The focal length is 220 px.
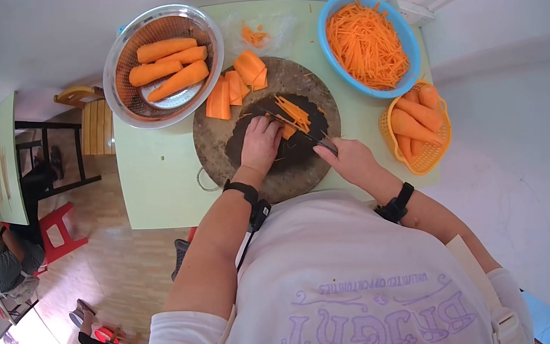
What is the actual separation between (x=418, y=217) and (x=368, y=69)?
1.109 ft

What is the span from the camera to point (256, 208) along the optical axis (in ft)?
1.427

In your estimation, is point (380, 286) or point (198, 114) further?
point (198, 114)

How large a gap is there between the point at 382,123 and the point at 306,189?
0.871ft

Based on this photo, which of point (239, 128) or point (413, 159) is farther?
point (413, 159)

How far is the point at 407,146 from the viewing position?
540mm

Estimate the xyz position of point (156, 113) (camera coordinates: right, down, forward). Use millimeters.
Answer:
(-288, -140, 471)

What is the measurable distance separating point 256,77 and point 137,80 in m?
0.299

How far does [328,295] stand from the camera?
0.559 ft

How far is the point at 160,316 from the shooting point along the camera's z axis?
0.569 feet

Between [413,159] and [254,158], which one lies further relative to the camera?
[413,159]

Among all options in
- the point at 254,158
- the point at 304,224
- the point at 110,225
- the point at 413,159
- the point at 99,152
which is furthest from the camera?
the point at 110,225

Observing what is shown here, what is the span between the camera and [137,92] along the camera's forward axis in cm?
46.6

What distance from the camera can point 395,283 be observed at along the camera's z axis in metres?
0.169

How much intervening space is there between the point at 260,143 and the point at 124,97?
0.352 meters

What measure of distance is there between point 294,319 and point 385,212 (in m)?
0.282

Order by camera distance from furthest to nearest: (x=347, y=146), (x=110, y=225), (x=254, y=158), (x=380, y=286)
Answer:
1. (x=110, y=225)
2. (x=254, y=158)
3. (x=347, y=146)
4. (x=380, y=286)

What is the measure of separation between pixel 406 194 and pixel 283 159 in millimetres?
278

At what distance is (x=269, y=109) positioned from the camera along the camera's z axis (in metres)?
0.480

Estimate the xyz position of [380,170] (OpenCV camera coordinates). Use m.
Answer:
(0.189, -0.002, 0.364)

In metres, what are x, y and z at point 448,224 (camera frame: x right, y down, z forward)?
(0.288, 0.091, 0.277)

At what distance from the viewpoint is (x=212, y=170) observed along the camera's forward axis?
49.3 centimetres

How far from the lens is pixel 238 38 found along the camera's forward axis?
17.51 inches
